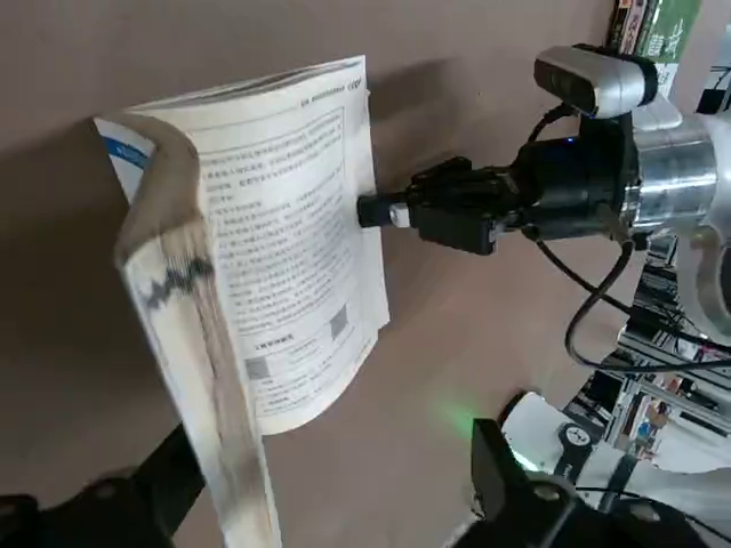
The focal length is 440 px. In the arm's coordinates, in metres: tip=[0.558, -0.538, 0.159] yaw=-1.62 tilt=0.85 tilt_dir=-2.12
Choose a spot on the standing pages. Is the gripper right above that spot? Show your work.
Standing pages: at (207, 389)
Where the gripper would land: (162, 276)
Offset right in the picture ~ -0.043 m, after correcting for the viewing angle (in raw pixels, the point is right of the landing spot)
Offset up in the picture ~ 0.046 m, after correcting for the viewing angle (in raw pixels, the point is below the landing spot)
Picture right, in the arm's axes = (cos(yaw), sin(yaw)) = (cos(-1.62), sin(-1.62)) = (-0.049, -0.999)
Picture up, in the arm's axes = (-sin(yaw), cos(yaw)) = (0.999, -0.049)
Move = offset right * picture right + offset up * picture up = -0.043 * (-0.049, -0.999) + 0.046 * (0.999, -0.049) = (0.048, 0.041) m
Target = tip + move = (0.558, -0.538) + (0.048, 0.041) = (0.606, -0.497) m
Length of the move = sqrt(0.048**2 + 0.041**2) = 0.063 m
Lined up (within 0.02 m)? 0.063 >= 0.02, so no
